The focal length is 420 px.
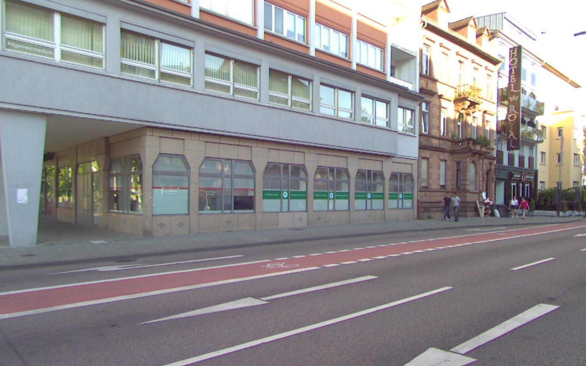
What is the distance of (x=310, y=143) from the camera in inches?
838

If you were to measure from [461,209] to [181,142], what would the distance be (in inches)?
905

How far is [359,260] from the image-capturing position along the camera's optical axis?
1061cm

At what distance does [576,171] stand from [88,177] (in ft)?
163

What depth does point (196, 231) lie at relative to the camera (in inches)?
658

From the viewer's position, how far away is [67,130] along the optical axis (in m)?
16.5

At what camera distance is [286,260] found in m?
10.7

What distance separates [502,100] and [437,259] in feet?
106

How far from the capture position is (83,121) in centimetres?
1469

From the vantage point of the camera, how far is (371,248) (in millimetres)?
13424

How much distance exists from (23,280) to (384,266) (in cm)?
764

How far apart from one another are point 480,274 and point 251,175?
11916 millimetres

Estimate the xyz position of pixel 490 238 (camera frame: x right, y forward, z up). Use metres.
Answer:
(7.64, 16.62, -2.08)

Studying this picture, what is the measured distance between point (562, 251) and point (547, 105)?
1643 inches

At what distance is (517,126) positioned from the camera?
121ft

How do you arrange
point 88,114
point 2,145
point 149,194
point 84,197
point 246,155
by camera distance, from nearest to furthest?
point 2,145 → point 88,114 → point 149,194 → point 246,155 → point 84,197

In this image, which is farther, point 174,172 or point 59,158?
point 59,158

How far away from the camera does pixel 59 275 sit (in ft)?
28.3

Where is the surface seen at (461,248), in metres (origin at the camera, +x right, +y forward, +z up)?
(5.25, 13.34, -1.97)

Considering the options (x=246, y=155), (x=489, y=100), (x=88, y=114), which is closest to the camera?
(x=88, y=114)

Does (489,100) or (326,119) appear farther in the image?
(489,100)

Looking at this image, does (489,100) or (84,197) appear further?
(489,100)

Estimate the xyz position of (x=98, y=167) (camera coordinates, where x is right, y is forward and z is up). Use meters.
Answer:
(-8.69, 18.41, 0.68)
